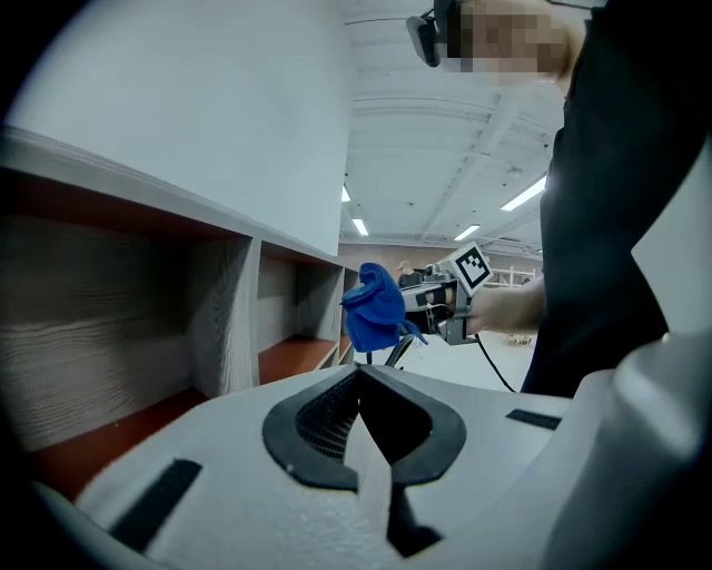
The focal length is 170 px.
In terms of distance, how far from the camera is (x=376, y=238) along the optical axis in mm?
4520

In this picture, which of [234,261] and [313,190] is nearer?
[234,261]

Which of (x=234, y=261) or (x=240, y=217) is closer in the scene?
(x=234, y=261)

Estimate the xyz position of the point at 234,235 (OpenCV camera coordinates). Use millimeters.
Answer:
(-108, -43, 126)

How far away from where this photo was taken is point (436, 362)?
2.429m

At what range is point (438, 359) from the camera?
8.279 ft

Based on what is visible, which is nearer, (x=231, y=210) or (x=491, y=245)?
(x=231, y=210)

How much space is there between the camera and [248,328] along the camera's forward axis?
0.137 metres

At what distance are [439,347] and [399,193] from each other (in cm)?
300.8

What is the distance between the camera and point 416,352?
9.142 ft

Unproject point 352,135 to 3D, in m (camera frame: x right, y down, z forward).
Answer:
(-0.050, -1.742, 1.587)

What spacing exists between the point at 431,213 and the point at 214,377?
406.4 cm

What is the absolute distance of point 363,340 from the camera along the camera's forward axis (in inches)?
9.31

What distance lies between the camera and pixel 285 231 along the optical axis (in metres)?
0.382

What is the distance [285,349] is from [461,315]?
367 millimetres

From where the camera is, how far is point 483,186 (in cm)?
211.1

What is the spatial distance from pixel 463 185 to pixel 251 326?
9.602ft
